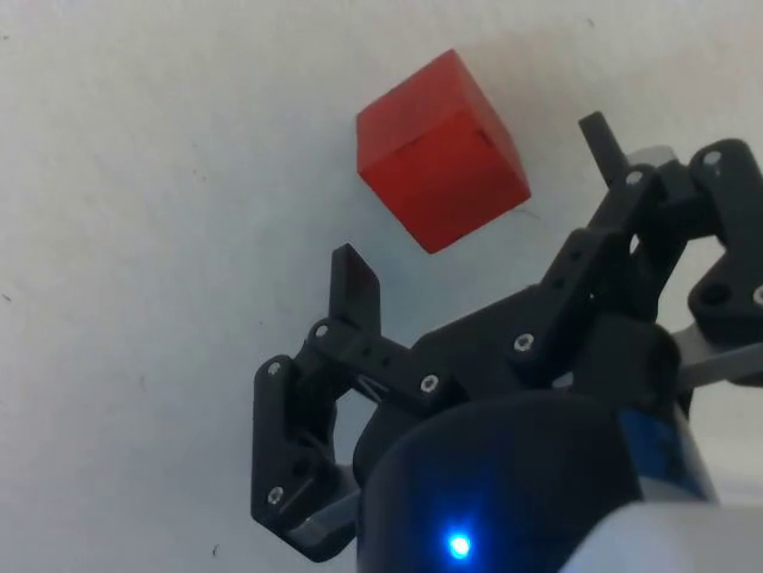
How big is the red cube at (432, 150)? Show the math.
Real size ≈ 6.7 cm
Edges: (392, 89), (482, 224)
Size in pixels = sqrt((482 - 392)^2 + (224 - 89)^2) = 162 px
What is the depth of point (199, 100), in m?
0.304
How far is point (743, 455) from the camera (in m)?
0.475
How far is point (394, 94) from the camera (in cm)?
29.8
